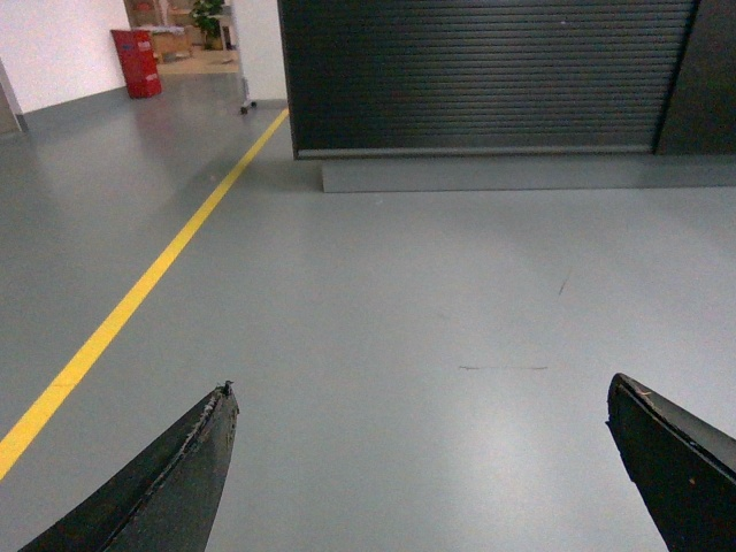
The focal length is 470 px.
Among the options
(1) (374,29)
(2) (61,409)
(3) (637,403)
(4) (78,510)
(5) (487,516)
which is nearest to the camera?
(4) (78,510)

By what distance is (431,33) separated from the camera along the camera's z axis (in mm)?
1486

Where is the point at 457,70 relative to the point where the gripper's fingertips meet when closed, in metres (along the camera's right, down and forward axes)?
(0.251, -0.741, 1.440)

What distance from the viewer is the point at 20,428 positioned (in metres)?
0.849

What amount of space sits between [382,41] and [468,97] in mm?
341

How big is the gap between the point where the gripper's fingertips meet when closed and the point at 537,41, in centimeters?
170.2

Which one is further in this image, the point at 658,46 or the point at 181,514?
the point at 658,46

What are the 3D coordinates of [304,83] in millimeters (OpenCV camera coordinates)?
(-253, -683, 1555)

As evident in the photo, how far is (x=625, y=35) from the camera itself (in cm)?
149.8

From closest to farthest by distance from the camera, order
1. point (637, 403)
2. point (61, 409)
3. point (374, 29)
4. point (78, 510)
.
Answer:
point (78, 510) → point (637, 403) → point (61, 409) → point (374, 29)

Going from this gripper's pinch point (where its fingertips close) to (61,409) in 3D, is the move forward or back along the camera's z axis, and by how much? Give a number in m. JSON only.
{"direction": "forward", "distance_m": 0.787}

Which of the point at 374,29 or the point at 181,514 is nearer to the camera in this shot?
the point at 181,514

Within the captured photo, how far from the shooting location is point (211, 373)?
3.203ft

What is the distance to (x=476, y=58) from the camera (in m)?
1.522

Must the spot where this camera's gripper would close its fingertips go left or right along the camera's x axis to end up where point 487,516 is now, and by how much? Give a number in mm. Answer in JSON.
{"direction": "right", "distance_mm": 154}

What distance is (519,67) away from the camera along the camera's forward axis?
1538 millimetres

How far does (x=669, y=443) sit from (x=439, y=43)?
64.76 inches

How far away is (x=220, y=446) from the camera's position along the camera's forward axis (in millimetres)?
90

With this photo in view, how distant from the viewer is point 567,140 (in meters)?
1.659

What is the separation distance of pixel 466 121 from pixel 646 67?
0.623m

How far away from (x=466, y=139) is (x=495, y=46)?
306mm

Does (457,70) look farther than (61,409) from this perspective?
Yes

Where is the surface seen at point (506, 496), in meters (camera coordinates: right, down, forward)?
(0.201, 0.334, 0.725)

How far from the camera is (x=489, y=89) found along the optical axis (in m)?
1.568

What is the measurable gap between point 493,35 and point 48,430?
5.236 ft

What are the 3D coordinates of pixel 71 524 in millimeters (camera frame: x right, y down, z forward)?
(-43, 34, 65)

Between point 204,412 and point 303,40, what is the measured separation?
164.1 centimetres
